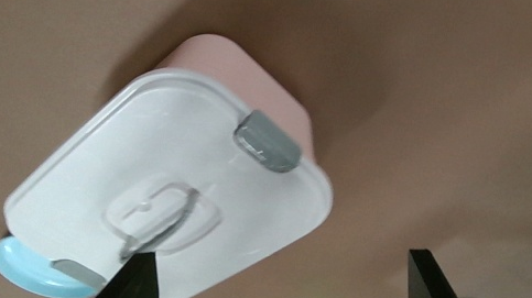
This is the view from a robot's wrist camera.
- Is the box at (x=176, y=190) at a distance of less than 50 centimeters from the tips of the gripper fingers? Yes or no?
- yes
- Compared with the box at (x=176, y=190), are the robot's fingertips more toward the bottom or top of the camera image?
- bottom
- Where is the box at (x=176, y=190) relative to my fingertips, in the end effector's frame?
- 11.8 centimeters left, 5.5 centimeters down, 25.1 centimeters forward
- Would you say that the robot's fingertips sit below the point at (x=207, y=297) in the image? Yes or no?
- no
